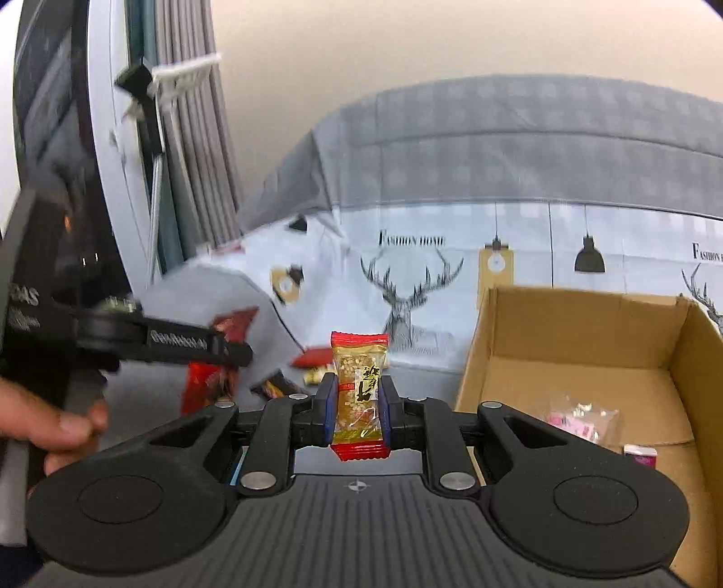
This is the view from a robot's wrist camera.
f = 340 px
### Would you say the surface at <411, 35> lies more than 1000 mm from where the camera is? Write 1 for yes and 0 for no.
0

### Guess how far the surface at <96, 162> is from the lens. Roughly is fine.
768 mm

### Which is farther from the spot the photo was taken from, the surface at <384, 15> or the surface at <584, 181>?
the surface at <384, 15>

